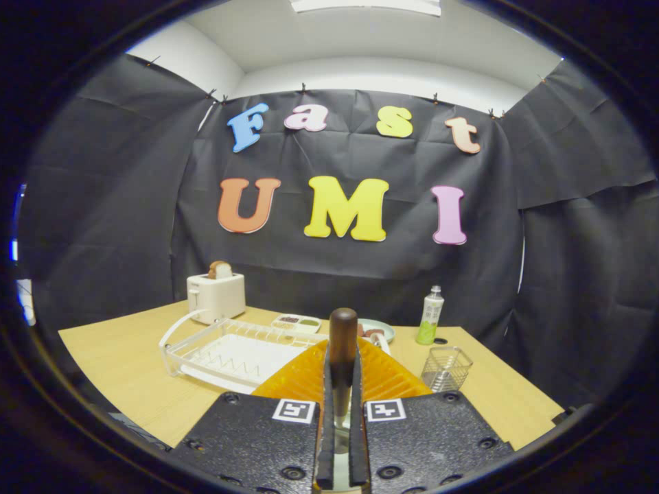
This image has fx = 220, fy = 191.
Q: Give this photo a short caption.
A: Gripper at a kitchen-themed tabletop
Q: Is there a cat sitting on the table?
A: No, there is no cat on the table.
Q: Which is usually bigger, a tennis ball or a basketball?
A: A basketball is bigger than a tennis ball.
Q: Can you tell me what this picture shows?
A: A gripper holds an upright object with a dark brown top in front of a light wooden table with kitchen items, with colourful letters on the black fabric behind.
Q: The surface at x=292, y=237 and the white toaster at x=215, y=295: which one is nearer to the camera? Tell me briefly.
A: The white toaster at x=215, y=295 is in front.
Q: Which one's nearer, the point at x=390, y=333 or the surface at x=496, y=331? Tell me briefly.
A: The point at x=390, y=333 is nearer the lens.
